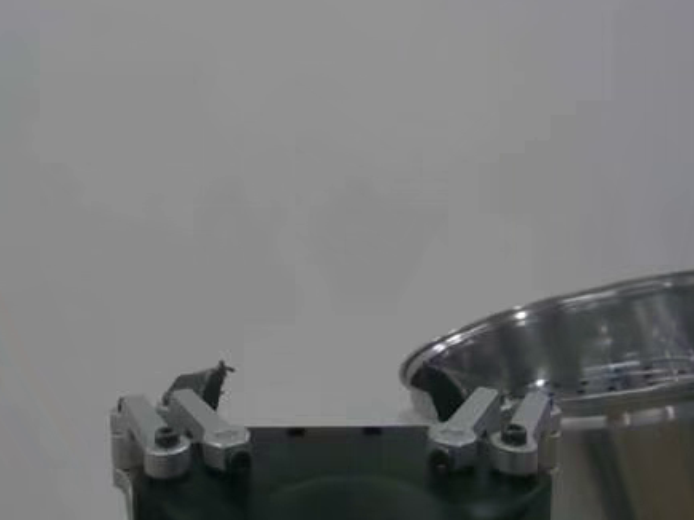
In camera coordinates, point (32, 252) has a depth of 57.1 centimetres.
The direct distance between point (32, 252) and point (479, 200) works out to 57.0 centimetres.
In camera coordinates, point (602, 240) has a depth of 78.2 centimetres.
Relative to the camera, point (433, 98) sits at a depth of 68.7 centimetres.
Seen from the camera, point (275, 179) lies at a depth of 63.8 centimetres.
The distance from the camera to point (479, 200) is 73.9 centimetres.
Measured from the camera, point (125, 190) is 59.2 centimetres away.
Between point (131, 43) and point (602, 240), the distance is 67.5 centimetres.
